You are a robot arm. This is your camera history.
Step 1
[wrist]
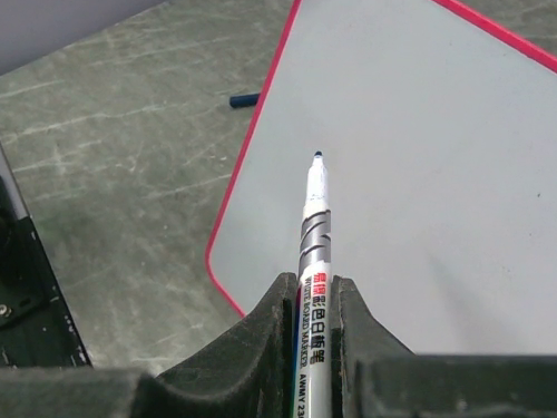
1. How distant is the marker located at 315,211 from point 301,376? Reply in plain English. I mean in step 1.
Around 61 mm.
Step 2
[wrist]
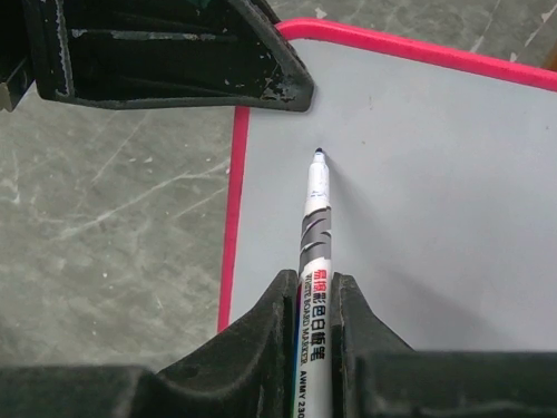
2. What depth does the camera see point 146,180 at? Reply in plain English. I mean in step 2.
About 425 mm.
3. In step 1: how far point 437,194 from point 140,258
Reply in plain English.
Estimated: 343 mm.
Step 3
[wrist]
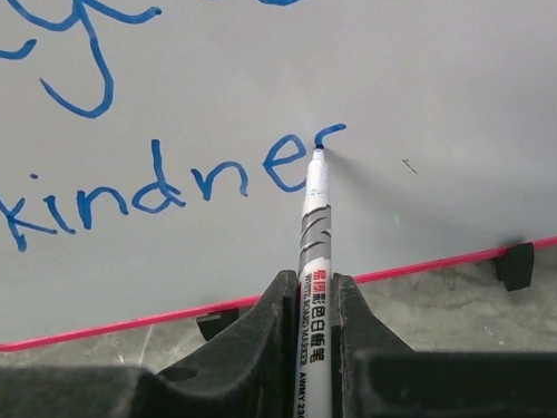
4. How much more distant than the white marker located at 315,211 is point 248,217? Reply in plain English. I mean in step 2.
Close to 65 mm.
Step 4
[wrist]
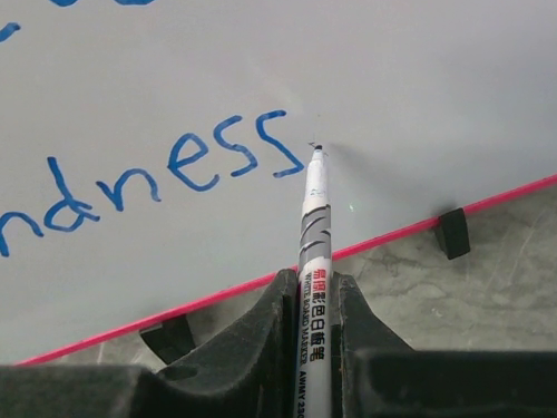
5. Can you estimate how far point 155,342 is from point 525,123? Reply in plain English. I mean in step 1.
Approximately 372 mm.
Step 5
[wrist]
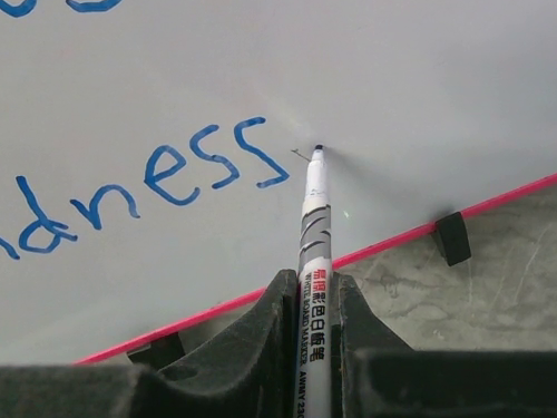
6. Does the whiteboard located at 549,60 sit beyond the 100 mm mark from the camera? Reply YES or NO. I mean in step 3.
YES
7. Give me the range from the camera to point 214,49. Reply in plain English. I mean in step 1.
Close to 672 mm.
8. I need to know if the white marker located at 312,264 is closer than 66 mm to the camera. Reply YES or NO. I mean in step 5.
NO
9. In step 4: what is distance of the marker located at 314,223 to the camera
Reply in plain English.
Somewhere near 154 mm.
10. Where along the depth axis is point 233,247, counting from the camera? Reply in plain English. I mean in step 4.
I'd say 229 mm.
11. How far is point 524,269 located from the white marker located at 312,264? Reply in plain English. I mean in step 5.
160 mm
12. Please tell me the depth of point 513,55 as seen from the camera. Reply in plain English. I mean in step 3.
About 165 mm from the camera.
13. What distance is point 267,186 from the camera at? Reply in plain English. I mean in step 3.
202 mm from the camera.
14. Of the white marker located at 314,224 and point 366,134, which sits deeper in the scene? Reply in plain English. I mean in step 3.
Looks like point 366,134.
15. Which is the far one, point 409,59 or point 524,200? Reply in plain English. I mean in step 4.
Point 524,200 is further.
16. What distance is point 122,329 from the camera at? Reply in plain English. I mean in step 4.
I'd estimate 255 mm.
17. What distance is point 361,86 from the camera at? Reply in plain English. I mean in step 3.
That's 173 mm.
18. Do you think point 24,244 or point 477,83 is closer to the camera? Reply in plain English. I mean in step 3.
Point 477,83, it seems.
